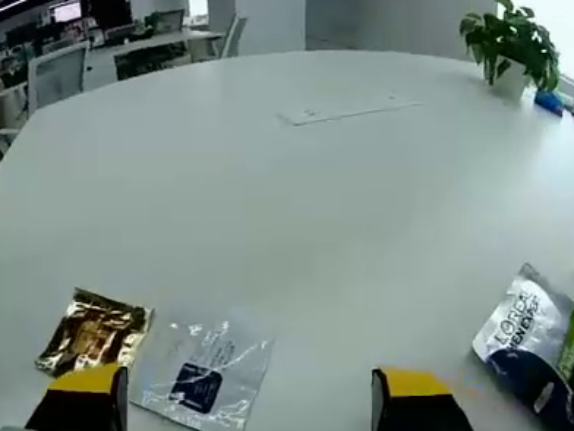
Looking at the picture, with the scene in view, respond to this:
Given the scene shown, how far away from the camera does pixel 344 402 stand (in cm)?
13.2

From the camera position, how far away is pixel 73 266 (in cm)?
19.4

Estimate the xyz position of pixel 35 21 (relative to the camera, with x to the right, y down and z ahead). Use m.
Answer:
(-3.655, -3.079, 2.815)

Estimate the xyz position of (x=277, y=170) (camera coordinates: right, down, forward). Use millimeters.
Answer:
(-9, -44, 303)

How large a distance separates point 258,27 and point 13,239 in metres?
2.765

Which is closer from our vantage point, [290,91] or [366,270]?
[366,270]

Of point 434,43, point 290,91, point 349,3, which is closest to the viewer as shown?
point 290,91

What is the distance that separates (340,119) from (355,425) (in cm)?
38.6

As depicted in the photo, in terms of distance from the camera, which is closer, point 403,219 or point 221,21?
point 403,219

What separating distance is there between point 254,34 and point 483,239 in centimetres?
276.0

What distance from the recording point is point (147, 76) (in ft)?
2.348

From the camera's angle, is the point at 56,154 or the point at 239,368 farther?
the point at 56,154

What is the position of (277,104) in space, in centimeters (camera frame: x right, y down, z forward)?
(-1.2, -17.4, 46.6)

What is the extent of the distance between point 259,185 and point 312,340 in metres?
0.160

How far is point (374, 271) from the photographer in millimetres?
202

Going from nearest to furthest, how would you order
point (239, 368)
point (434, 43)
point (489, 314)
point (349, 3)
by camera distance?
point (239, 368)
point (489, 314)
point (434, 43)
point (349, 3)

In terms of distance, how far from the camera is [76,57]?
1.176 m

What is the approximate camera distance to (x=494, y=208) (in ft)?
0.882

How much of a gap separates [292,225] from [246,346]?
0.353 feet

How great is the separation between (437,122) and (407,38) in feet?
8.338

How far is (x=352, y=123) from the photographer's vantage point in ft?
1.355

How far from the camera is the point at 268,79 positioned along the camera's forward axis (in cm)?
60.7

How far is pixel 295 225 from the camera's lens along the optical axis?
239 millimetres
